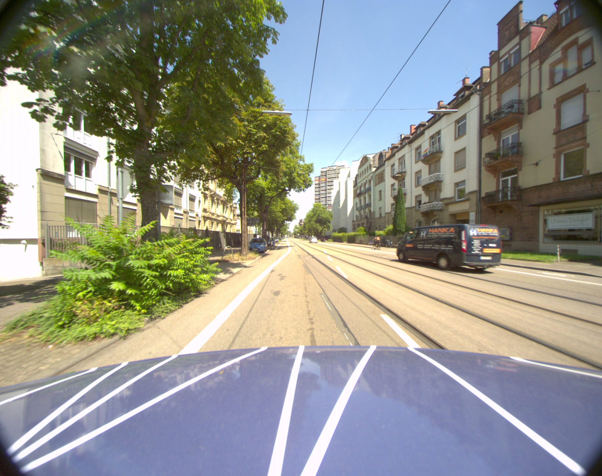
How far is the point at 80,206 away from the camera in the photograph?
44.0 feet

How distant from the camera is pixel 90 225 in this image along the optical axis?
14086 millimetres

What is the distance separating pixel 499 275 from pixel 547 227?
1385 cm

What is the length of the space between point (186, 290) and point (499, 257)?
381 inches

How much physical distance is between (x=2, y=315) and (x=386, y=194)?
1687 inches

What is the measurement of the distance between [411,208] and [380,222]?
11.2 m

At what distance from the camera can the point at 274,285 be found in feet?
23.7

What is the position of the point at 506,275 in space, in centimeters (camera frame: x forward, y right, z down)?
(757, 731, 126)

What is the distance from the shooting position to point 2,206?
4.68 m

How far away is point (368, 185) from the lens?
48146 millimetres

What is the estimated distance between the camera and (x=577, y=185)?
13762mm

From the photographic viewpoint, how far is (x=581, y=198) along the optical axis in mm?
13607

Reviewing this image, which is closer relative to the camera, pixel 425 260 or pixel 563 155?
pixel 425 260

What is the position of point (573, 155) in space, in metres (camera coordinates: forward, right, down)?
(15.60, 20.04, -6.27)

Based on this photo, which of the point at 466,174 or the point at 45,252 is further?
the point at 466,174

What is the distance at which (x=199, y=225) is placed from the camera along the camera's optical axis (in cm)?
3198

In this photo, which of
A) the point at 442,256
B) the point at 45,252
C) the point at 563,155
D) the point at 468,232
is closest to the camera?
the point at 468,232

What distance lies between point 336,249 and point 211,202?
2615 cm

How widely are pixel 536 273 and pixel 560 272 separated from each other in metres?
1.29

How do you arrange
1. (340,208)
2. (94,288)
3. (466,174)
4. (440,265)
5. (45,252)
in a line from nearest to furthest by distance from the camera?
(94,288), (440,265), (45,252), (466,174), (340,208)

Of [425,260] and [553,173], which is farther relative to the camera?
[553,173]

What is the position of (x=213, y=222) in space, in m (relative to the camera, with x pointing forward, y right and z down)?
(37.34, -15.66, -3.08)

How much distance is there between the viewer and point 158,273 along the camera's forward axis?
14.4 feet
